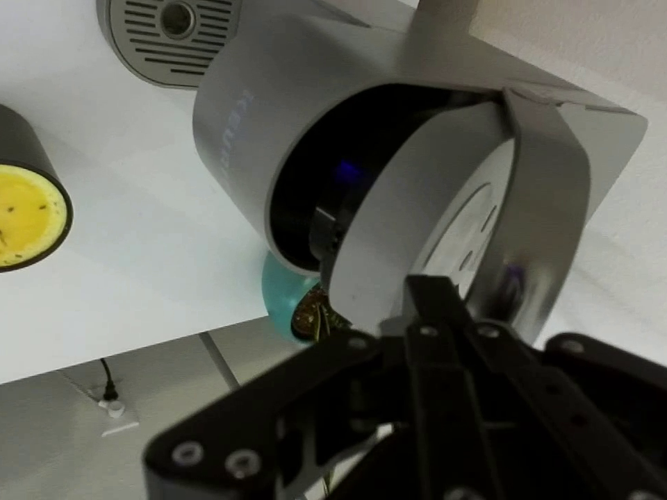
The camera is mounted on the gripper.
[request] If I'm looking through this camera, how far away is the cover seen at [410, 215]?
[reply] Approximately 19.6 cm.
[request] Check which of the spot at pixel [167, 451] and the spot at pixel [605, 76] is farther from the camera.
[reply] The spot at pixel [605, 76].
[request] Distance from camera: which is greater, the spot at pixel [41, 135] or the spot at pixel [633, 247]?
[reply] The spot at pixel [633, 247].
[request] Which is farther from the spot the photo was taken from, the spot at pixel [51, 29] or the spot at pixel [662, 70]?
[reply] The spot at pixel [662, 70].
[request] Give me the depth of the spot at pixel [174, 261].
[reply] Approximately 58.5 cm.
[request] Please estimate how far the spot at pixel [51, 29] lies from the spot at pixel [41, 135].
[reply] Approximately 8.7 cm.
